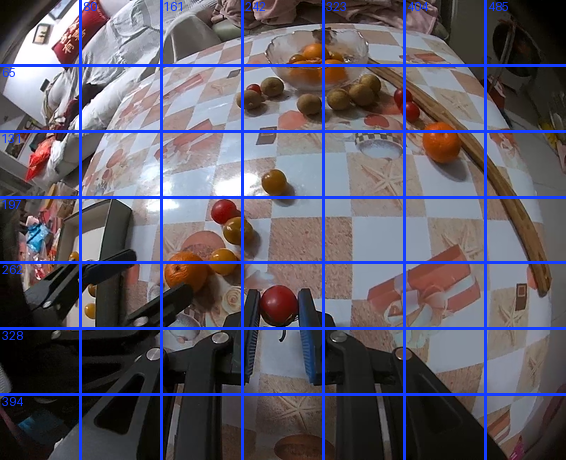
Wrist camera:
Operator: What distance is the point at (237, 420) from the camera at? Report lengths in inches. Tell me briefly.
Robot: Looks like 5.6 in.
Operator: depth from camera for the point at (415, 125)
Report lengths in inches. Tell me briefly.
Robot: Roughly 6.7 in from the viewpoint.
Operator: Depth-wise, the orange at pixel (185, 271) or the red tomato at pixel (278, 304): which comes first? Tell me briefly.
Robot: The closer one is the red tomato.
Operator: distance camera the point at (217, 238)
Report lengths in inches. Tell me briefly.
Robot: It's 7.5 in away.
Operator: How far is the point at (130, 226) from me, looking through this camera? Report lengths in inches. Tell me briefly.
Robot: Maybe 9.1 in.
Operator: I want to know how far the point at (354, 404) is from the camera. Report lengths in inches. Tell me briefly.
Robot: Roughly 1.7 in.
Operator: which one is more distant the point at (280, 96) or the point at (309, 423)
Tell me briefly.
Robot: The point at (280, 96), by depth.
